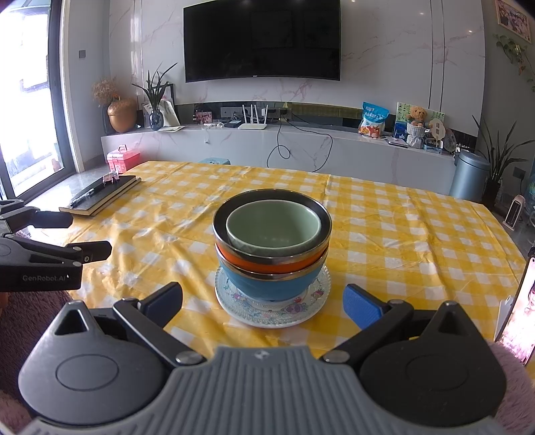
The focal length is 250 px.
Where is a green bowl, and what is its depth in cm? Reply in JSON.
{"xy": [268, 227], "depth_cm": 28.6}
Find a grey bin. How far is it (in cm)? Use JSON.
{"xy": [472, 169], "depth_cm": 109.9}
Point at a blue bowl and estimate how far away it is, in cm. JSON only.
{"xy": [287, 287], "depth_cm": 24.1}
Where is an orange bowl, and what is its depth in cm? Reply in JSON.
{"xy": [234, 260], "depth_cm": 23.3}
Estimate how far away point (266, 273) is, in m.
0.228
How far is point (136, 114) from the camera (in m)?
2.059
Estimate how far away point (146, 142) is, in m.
1.946
